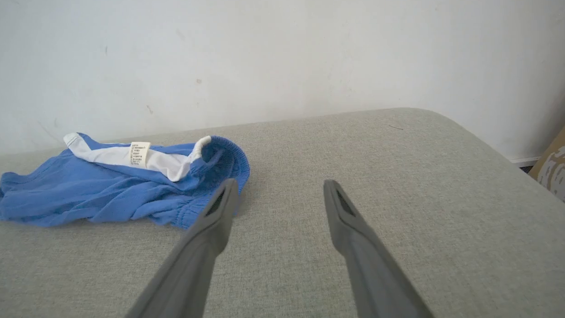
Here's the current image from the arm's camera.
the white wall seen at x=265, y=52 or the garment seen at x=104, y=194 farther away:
the white wall
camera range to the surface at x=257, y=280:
16.5 centimetres
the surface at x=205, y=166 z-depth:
19.8 centimetres
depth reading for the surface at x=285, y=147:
29.9 centimetres
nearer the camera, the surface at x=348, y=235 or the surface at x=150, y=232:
the surface at x=348, y=235
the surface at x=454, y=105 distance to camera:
52.0 centimetres
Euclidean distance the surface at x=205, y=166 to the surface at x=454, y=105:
58.6 centimetres
